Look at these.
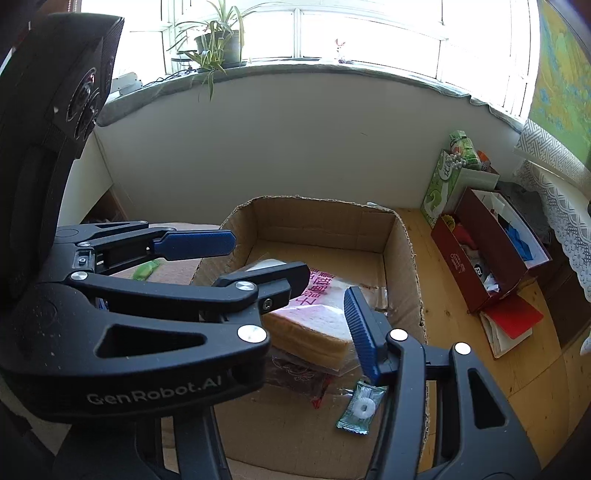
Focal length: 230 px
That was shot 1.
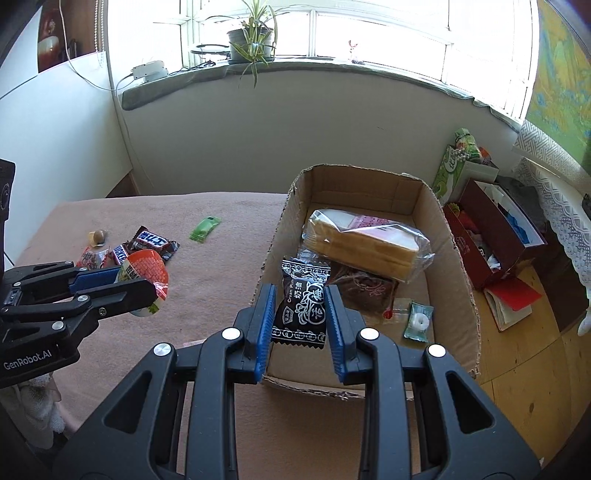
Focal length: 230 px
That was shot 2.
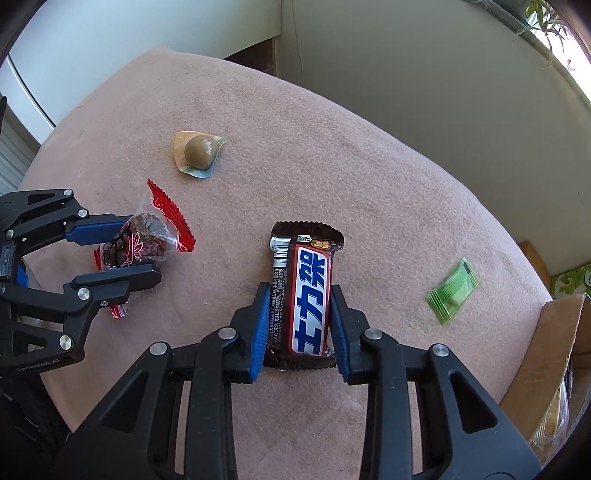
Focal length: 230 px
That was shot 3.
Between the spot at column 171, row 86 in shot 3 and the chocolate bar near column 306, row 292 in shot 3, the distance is 0.26 m.
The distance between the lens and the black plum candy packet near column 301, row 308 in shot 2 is 0.11 m.
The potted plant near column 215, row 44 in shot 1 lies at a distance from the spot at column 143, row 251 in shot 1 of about 0.45 m.
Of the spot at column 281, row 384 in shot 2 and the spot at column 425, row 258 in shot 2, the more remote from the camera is the spot at column 425, row 258 in shot 2.
